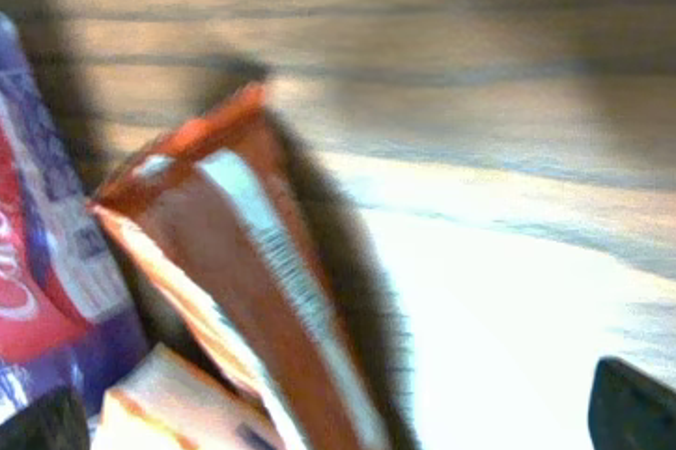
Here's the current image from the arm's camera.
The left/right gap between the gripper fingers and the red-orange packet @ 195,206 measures 2.8 cm to the left.
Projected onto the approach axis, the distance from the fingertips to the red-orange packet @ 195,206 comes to 5.3 cm.
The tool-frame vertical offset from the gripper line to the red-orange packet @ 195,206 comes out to 1.3 cm up.
